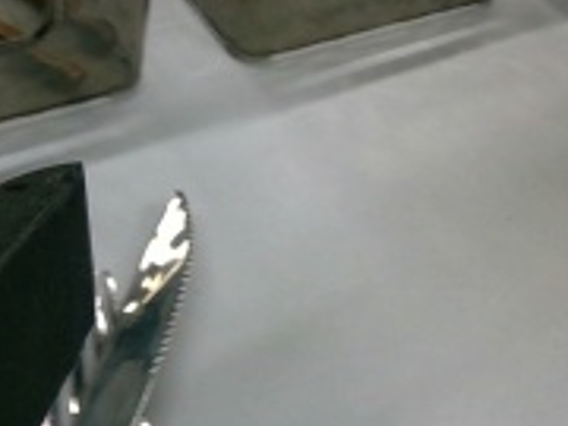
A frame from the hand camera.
Report the point-to-point distance between the serrated steel knife at pixel x=130, y=367 and the point at x=140, y=99. Roughly is fine. Write numbers in words.
=> ten centimetres
Kindly provide the distance between the point at x=48, y=361 and the point at x=411, y=235. Roughly is fine. Write numbers in words.
=> fifteen centimetres
Tell which is farther away: the serrated steel knife at pixel x=130, y=367 or the point at x=414, y=332.
=> the point at x=414, y=332
The point at x=140, y=99 is how far from the camera? Roughly is fine. Write numbers in words.
=> twenty-three centimetres
